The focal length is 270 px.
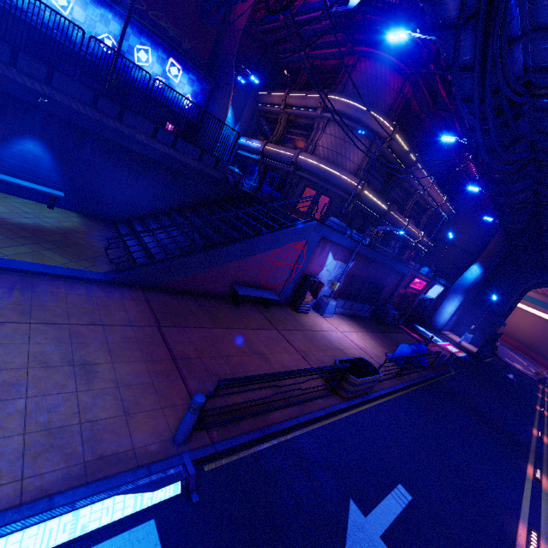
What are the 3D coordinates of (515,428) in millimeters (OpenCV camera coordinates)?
(12656, 8086, 14336)

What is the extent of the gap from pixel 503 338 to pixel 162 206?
6983cm

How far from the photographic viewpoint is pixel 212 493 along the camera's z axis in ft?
15.5

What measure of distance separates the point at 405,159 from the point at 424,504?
79.8 feet

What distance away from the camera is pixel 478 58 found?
22.0ft

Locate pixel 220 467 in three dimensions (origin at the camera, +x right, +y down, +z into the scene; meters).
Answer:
(-1.02, 3.68, 5.20)

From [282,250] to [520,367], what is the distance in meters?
40.1

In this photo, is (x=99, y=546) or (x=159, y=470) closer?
(x=99, y=546)

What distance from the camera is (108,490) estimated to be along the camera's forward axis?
394 centimetres

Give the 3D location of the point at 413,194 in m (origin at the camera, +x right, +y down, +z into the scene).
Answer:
(14.52, -8.27, 28.59)

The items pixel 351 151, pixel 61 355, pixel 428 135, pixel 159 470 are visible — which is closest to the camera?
pixel 159 470

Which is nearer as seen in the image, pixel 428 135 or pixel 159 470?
pixel 159 470

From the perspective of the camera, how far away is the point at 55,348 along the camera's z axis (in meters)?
5.69

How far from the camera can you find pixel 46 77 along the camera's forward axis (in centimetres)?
1038

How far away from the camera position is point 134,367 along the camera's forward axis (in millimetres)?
6184

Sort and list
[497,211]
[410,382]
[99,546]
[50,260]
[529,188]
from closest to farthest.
[99,546], [50,260], [410,382], [529,188], [497,211]

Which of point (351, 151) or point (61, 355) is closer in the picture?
point (61, 355)

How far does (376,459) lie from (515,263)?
34981 mm

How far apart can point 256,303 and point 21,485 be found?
32.5 feet

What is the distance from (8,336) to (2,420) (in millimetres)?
2019

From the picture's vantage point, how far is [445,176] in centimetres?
3131

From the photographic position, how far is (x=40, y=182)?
11625 mm

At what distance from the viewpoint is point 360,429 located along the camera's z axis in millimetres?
8258
